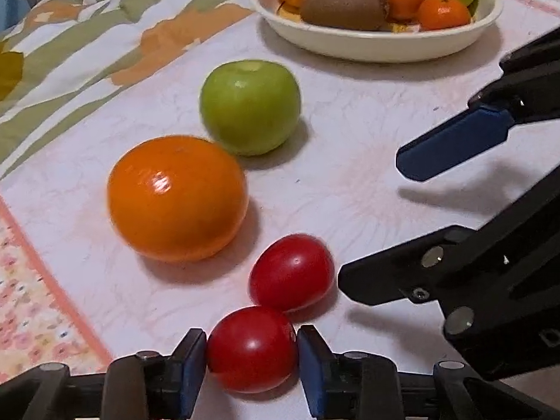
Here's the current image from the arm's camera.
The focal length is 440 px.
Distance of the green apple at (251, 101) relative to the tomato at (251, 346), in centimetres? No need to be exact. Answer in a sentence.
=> The distance separating the tomato at (251, 346) and the green apple at (251, 101) is roughly 12 cm.
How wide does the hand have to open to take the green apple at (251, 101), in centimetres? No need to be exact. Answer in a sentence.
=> The real width of the green apple at (251, 101) is roughly 5 cm.
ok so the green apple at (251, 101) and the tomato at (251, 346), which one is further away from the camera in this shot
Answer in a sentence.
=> Comparing how far the green apple at (251, 101) and the tomato at (251, 346) are from the camera, the farther is the green apple.
